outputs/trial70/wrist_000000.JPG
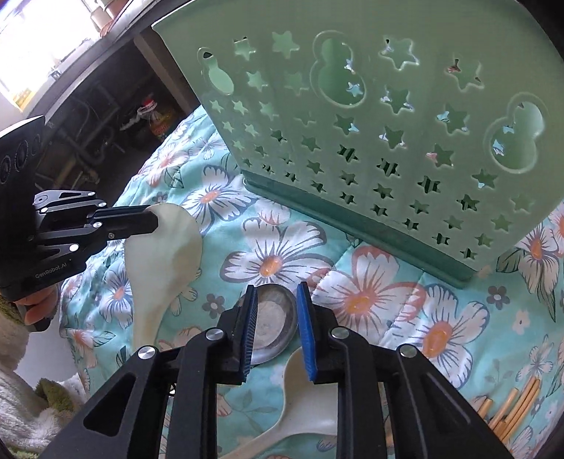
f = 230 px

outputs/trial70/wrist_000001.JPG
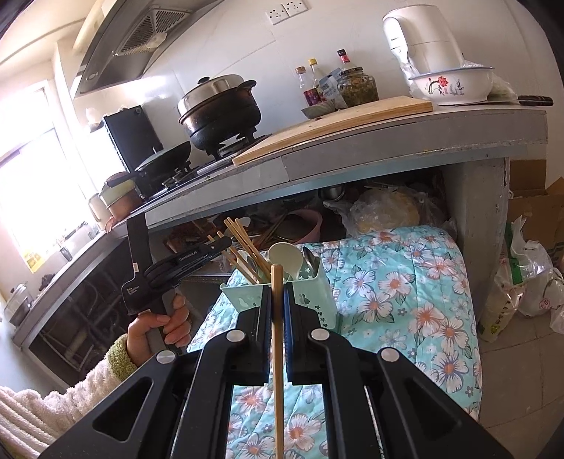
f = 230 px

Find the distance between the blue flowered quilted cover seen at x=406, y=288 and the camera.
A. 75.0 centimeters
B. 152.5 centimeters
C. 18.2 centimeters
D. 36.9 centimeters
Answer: D. 36.9 centimeters
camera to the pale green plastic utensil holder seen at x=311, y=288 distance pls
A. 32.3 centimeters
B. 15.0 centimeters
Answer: A. 32.3 centimeters
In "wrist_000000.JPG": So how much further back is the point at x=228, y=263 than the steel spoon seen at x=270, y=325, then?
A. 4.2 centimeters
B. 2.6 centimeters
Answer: B. 2.6 centimeters
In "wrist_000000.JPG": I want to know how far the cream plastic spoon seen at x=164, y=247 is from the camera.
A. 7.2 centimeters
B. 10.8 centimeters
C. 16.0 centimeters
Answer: C. 16.0 centimeters
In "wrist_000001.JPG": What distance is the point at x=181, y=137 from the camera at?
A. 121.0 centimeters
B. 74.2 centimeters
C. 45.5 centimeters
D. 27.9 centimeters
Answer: A. 121.0 centimeters
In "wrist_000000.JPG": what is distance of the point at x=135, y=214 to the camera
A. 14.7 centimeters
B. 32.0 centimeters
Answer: A. 14.7 centimeters
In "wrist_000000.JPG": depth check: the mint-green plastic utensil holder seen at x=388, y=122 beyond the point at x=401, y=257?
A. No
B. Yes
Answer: A. No
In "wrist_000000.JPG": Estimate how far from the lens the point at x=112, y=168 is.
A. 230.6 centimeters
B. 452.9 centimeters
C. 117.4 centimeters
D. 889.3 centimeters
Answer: C. 117.4 centimeters
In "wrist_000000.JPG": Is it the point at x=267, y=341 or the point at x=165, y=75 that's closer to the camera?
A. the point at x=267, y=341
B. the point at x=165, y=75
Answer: A. the point at x=267, y=341
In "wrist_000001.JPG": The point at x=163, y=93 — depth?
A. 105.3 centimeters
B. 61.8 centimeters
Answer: A. 105.3 centimeters
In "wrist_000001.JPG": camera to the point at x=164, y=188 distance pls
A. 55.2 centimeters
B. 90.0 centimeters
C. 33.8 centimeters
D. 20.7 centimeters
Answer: B. 90.0 centimeters
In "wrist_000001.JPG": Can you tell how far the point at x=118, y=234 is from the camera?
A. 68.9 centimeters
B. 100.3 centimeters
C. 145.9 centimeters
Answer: B. 100.3 centimeters
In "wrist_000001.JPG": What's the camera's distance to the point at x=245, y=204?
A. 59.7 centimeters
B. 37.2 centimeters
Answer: A. 59.7 centimeters
